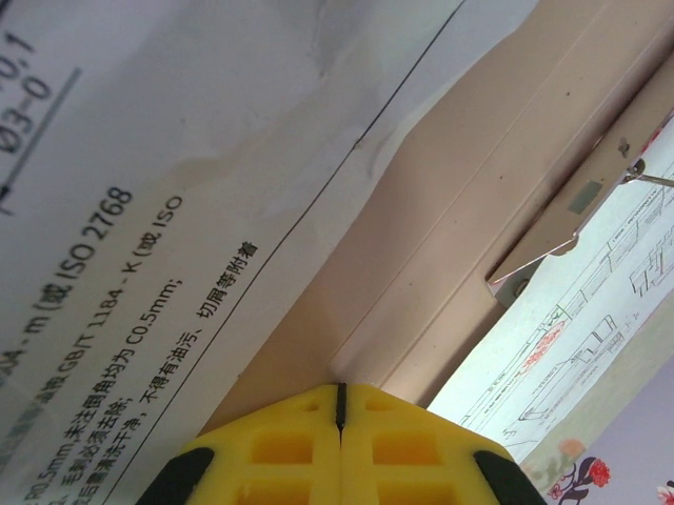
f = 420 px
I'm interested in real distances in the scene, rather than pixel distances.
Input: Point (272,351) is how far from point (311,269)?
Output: approx 1.7 cm
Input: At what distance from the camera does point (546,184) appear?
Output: Depth: 9.5 cm.
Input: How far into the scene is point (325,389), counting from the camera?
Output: The camera is 8.5 cm from point (325,389).
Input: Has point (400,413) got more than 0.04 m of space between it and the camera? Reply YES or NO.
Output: YES
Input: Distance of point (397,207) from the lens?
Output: 7.1 cm.
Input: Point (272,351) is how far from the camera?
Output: Approximately 7.3 cm.
